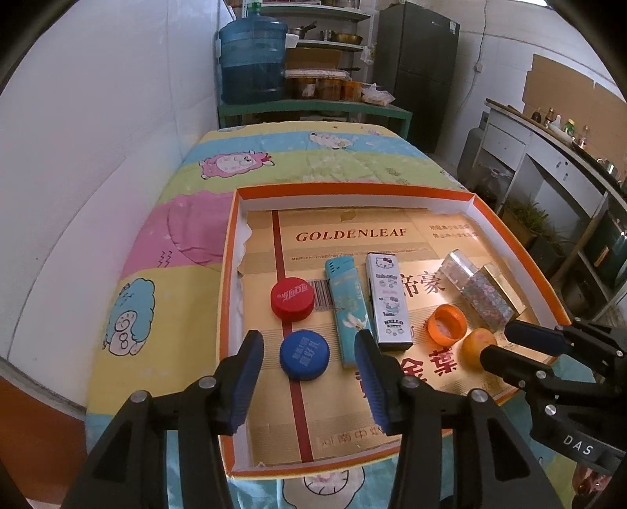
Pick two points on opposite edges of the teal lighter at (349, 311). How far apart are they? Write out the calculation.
Physical size ~ 2.1 cm
Endpoints: (335, 314), (366, 308)
Apparent size = sqrt((366 - 335)**2 + (314 - 308)**2) = 32 px
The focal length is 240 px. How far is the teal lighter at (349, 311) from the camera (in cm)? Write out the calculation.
Depth = focal length * physical size / apparent size = 240 * 2.1 / 32 = 15.8 cm
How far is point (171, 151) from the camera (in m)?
0.323
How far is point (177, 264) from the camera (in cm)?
19.1
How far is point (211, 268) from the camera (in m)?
0.191
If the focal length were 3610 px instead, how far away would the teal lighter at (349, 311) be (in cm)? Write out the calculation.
Depth = focal length * physical size / apparent size = 3610 * 2.1 / 32 = 236.9 cm
